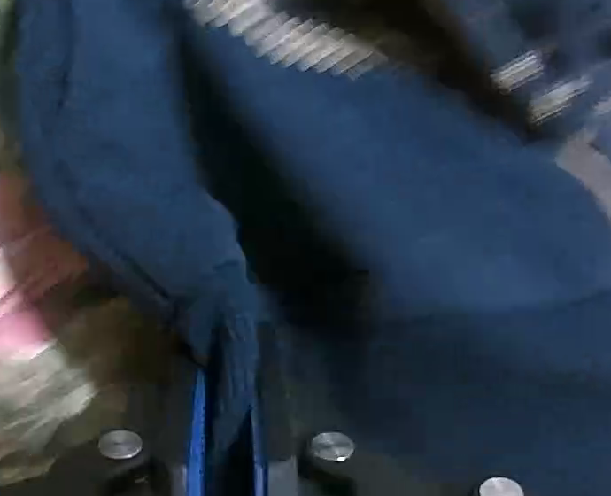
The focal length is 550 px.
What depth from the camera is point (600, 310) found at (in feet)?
0.522

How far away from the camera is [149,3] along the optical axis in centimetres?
16.4

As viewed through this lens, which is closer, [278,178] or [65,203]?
[65,203]

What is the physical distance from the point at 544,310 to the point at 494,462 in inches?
1.89

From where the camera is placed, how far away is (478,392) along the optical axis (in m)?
0.142

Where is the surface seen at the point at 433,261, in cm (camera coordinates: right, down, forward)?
(3.6, 0.4, 15.1)

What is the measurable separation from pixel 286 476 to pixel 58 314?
98 mm

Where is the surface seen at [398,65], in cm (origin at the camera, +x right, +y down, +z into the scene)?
(3.6, -6.6, 19.2)

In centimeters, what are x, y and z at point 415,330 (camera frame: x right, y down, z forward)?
(3.0, 2.3, 14.6)

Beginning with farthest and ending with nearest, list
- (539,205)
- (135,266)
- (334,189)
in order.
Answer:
(539,205), (334,189), (135,266)

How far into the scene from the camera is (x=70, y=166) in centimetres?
12.8

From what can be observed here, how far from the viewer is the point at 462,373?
143mm

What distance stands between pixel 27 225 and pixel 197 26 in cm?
8.4

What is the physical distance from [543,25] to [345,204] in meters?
0.109

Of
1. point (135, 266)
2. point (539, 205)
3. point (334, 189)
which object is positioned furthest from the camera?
point (539, 205)

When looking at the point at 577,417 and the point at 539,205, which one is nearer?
the point at 577,417

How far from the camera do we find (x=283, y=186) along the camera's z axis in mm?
152

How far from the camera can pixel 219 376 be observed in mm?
103

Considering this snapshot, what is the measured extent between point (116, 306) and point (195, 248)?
4.5 centimetres

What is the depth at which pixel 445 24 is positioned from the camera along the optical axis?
17.4 cm

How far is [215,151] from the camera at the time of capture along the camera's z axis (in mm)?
157

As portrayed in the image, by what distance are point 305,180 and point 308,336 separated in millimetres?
44
